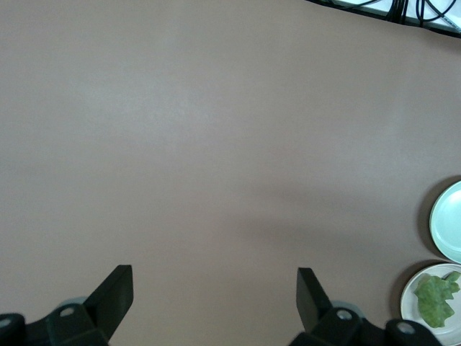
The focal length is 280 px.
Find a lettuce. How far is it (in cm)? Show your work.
Position in the image: (437, 300)
Edges: (436, 276), (436, 327)
Size in pixels = 327 - 276 = 51 px
Physical size ≈ 11.1 cm
Depth = focal length * physical size / size in pixels = 280 * 11.1 / 51 = 60.9 cm
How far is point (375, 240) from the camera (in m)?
0.63
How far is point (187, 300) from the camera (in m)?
0.65
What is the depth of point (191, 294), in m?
0.65
